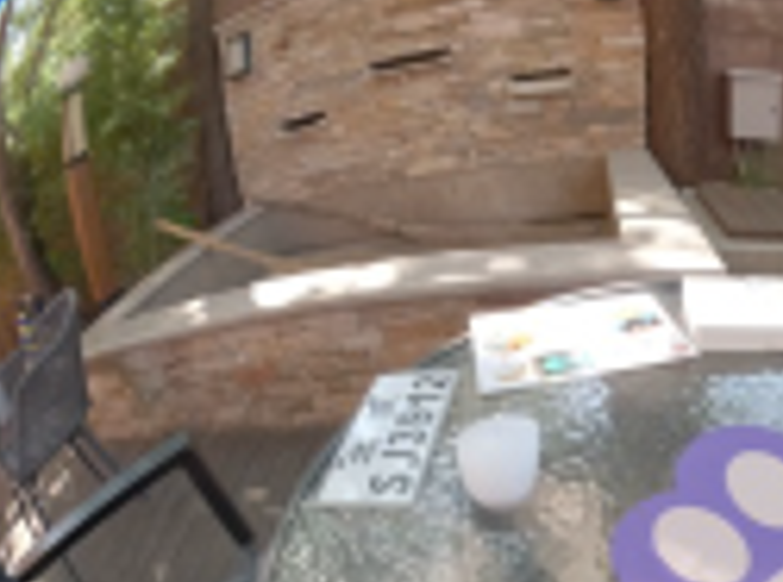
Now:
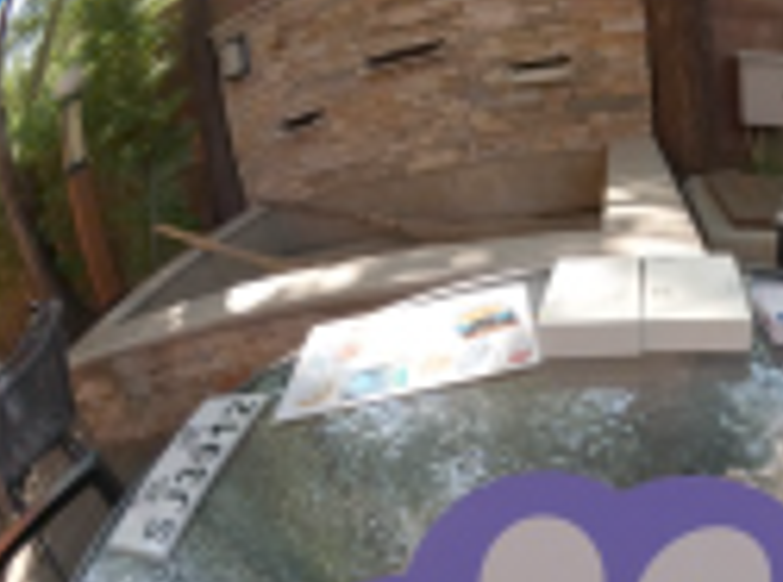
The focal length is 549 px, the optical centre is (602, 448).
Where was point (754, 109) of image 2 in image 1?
[742, 123]
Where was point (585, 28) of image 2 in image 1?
[586, 41]
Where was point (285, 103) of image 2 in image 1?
[286, 103]
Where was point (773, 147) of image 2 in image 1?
[758, 159]
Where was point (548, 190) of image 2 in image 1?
[544, 198]
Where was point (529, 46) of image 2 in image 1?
[531, 58]
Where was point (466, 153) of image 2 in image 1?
[466, 159]
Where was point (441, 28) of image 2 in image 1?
[447, 35]
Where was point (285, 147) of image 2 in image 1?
[284, 147]
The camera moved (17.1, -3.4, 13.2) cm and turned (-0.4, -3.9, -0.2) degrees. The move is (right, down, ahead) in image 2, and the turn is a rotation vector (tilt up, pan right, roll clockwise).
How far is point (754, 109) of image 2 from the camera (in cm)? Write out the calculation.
In image 1: (742, 123)
Lens distortion: too large to triangulate
Estimated depth ~ 254.2 cm
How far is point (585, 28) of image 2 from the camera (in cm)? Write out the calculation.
In image 1: (586, 41)
Lens distortion: too large to triangulate
Estimated depth ~ 221.4 cm
